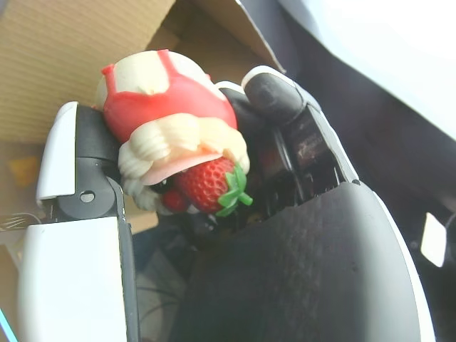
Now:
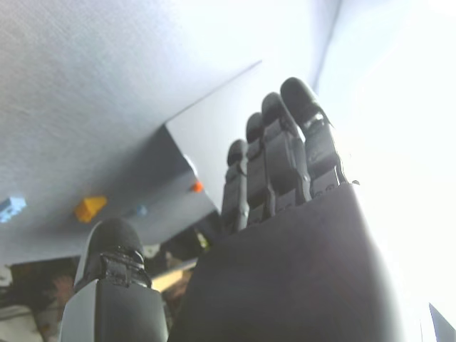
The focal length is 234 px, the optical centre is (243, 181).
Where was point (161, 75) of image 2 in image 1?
out of view
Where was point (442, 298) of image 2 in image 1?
out of view
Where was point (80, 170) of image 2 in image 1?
out of view
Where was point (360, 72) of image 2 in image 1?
out of view
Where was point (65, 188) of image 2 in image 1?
out of view
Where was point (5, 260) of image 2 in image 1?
out of view
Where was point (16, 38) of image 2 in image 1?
out of view
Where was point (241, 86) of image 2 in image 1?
out of view
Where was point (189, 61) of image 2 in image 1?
out of view
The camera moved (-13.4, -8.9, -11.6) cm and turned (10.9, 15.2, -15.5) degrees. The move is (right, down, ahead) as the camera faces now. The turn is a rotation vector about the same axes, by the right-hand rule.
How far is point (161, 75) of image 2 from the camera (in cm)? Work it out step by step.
Match in image 1: out of view, so can't triangulate
Depth ≈ 21.8 cm
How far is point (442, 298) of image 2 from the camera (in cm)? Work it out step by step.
Match in image 1: out of view, so can't triangulate
Depth ≈ 49.8 cm
